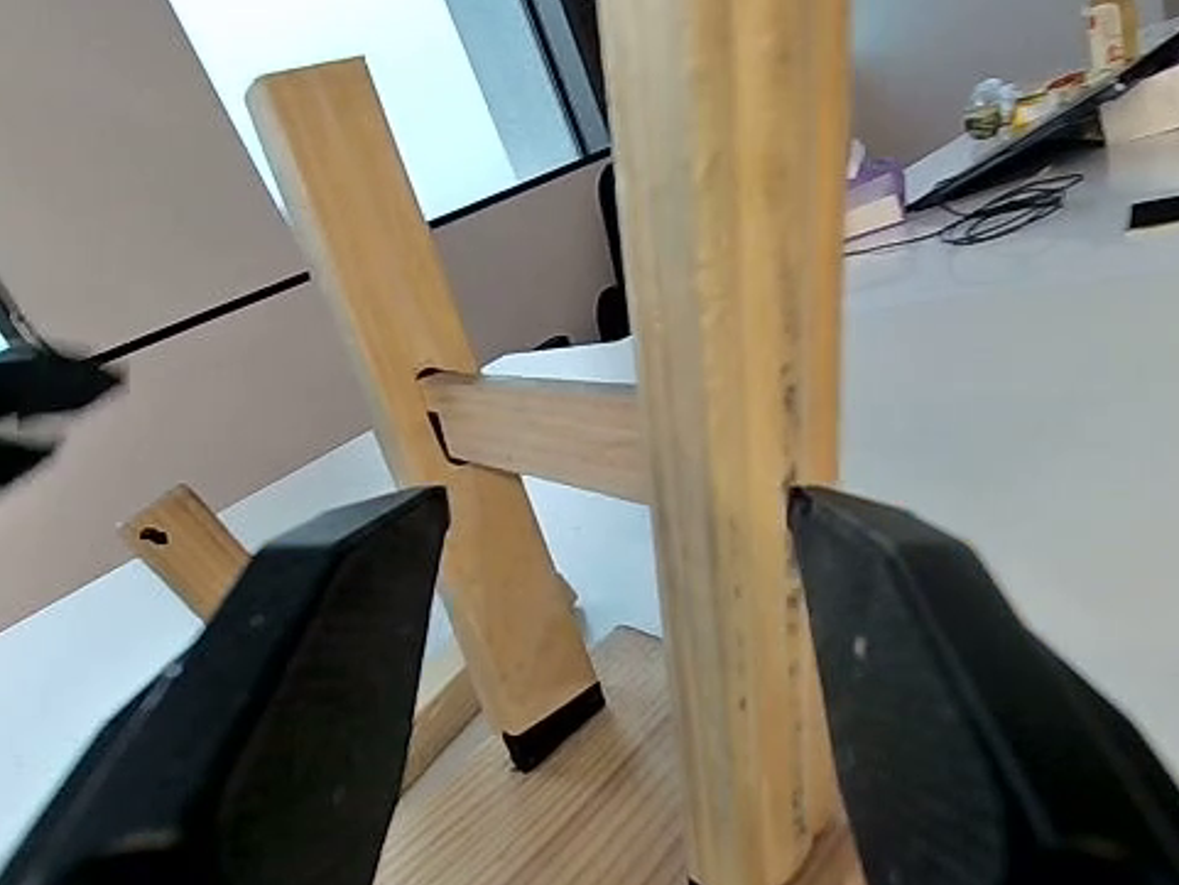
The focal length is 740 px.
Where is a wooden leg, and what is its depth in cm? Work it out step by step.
Pixel: (361, 226)
Opposite edges: (299, 69), (562, 737)
Span in the image = √((562 - 299)² + (737 - 69)²) = 718 px
True span ≈ 21.5 cm
Distance from the camera = focal length × true span / span in the image = 740 × 21.5 / 718 = 22.2 cm
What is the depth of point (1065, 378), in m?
0.380
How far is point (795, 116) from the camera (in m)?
0.108
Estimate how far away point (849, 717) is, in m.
0.085
